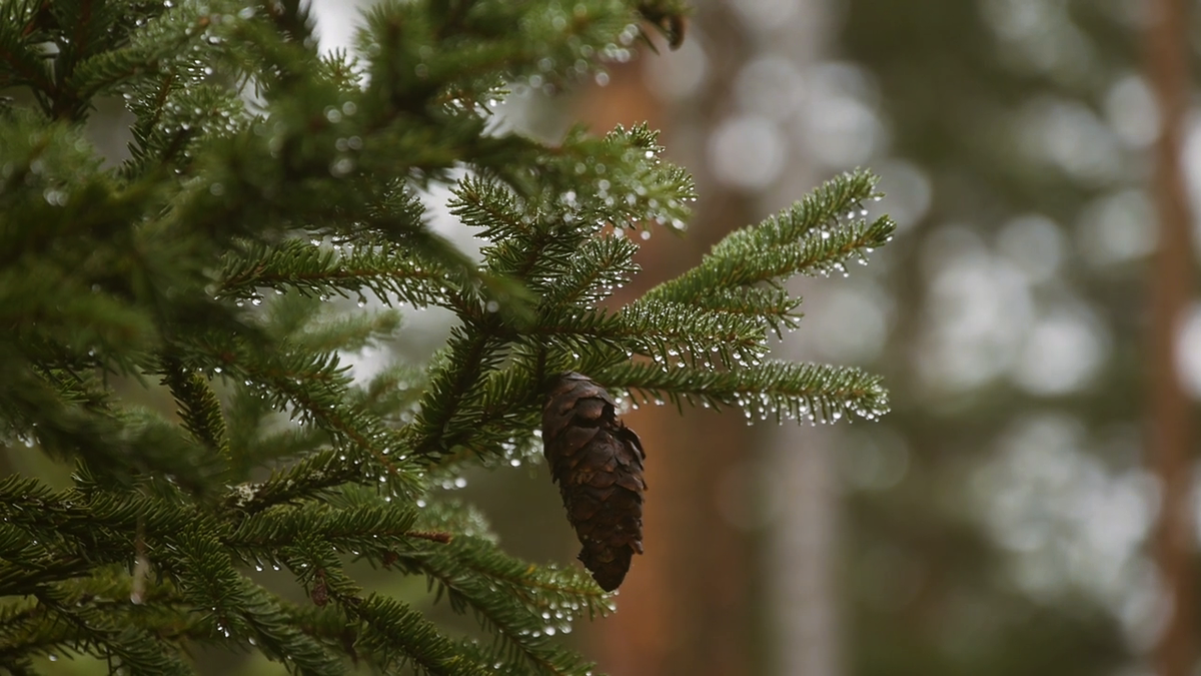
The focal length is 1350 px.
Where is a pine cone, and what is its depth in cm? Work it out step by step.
Pixel: (594, 474)
Edges: (570, 373), (617, 587)
Apparent size = √((617 − 570)² + (587 − 373)²) = 219 px
True size ≈ 9.6 cm
Distance = focal length × true size / apparent size = 1350 × 9.6 / 219 = 59.2 cm
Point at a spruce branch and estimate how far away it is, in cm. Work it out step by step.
Pixel: (761, 390)
Edges: (599, 376), (885, 397)
Apparent size = √((885 − 599)² + (397 − 376)²) = 287 px
True size ≈ 13.5 cm
Distance = focal length × true size / apparent size = 1350 × 13.5 / 287 = 63.5 cm
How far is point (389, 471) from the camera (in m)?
0.566
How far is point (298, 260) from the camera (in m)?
0.588
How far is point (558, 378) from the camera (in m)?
0.606
